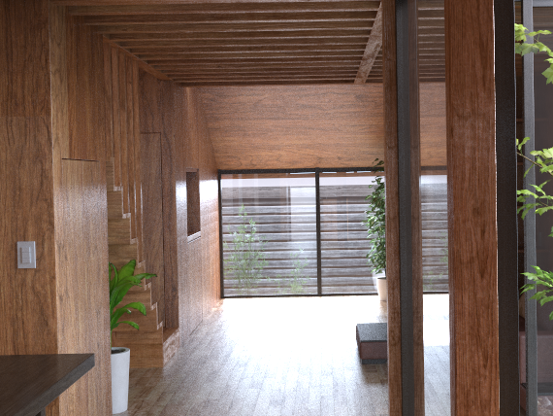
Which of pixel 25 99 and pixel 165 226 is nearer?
pixel 25 99

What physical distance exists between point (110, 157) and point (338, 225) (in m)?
5.53

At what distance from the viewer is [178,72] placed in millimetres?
6905

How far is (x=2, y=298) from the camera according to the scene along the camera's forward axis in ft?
13.6

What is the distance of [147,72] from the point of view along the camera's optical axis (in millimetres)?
6841

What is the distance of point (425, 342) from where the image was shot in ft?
10.8

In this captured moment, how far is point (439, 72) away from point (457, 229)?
3.08 ft

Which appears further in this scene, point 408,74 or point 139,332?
point 139,332

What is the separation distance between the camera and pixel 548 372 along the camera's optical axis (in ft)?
13.3

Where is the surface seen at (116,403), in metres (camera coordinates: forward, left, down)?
(5.44, 0.99, 1.21)

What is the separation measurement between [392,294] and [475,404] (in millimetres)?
2102

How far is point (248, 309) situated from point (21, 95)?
5757 mm

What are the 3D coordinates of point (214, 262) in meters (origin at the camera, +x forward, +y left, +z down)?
(10.00, 0.71, 0.63)

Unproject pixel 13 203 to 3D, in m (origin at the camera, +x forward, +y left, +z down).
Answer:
(4.13, 1.23, -0.02)

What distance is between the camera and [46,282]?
13.6 feet

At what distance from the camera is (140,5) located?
14.4ft

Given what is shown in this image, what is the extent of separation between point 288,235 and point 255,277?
0.65 m

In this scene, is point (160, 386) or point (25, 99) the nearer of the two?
point (25, 99)

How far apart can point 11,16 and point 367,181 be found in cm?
674

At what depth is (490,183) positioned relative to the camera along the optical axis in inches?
77.1

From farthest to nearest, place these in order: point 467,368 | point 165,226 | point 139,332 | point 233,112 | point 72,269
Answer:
1. point 233,112
2. point 165,226
3. point 139,332
4. point 72,269
5. point 467,368

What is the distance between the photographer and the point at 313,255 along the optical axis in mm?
10458

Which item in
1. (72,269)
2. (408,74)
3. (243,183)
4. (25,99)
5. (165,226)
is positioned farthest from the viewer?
(243,183)
